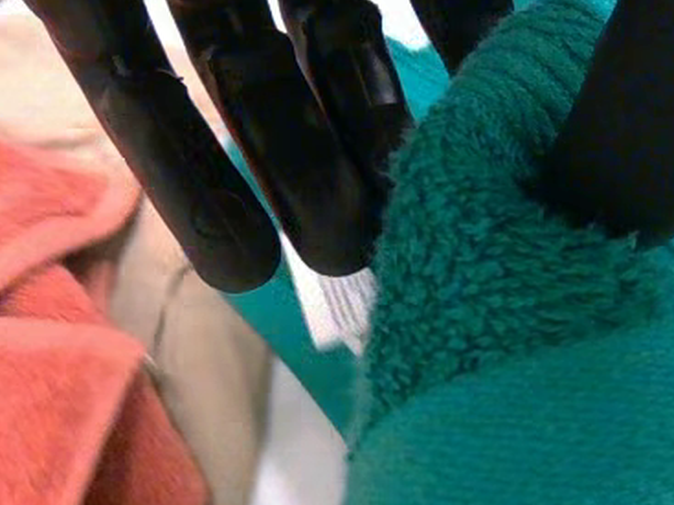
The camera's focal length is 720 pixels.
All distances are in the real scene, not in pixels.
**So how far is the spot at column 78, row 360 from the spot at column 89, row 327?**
15 millimeters

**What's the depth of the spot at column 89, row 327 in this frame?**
223 millimeters

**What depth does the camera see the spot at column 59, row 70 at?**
361 millimeters

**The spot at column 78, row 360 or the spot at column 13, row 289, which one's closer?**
The spot at column 78, row 360

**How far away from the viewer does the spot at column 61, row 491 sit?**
189 millimeters

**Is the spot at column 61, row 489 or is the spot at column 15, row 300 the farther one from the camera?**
The spot at column 15, row 300

